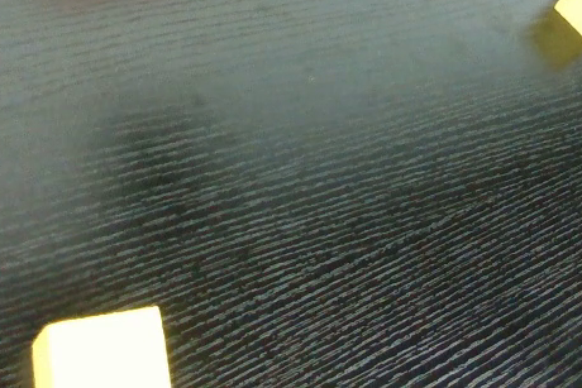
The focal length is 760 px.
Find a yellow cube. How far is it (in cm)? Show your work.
Position in the image: (117, 350)
Endpoints: (32, 347), (165, 347)
Apparent span = 165 − 32 = 133 px
Physical span ≈ 4.5 cm
Depth = focal length × physical span / apparent span = 760 × 4.5 / 133 = 25.7 cm
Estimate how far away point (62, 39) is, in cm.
33.1
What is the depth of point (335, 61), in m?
0.394
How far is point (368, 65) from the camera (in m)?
0.403
